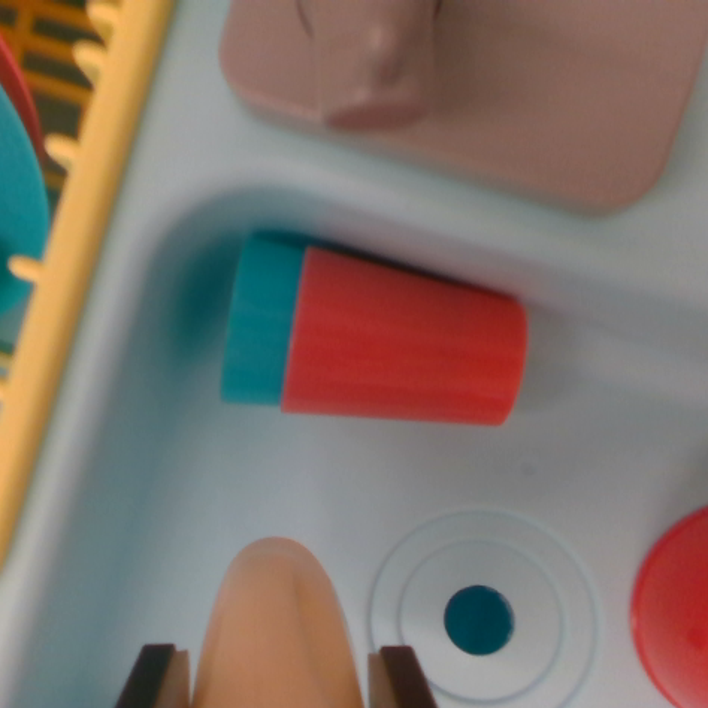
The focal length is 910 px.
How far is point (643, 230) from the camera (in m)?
0.177
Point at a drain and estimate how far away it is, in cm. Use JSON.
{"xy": [481, 619], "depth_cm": 24.1}
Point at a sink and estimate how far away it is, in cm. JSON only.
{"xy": [141, 493], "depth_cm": 23.5}
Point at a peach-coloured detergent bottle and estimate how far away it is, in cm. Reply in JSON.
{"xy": [278, 628], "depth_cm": 15.0}
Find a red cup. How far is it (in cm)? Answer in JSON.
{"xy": [701, 613], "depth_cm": 20.6}
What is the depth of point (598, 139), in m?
0.165
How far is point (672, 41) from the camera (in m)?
0.163
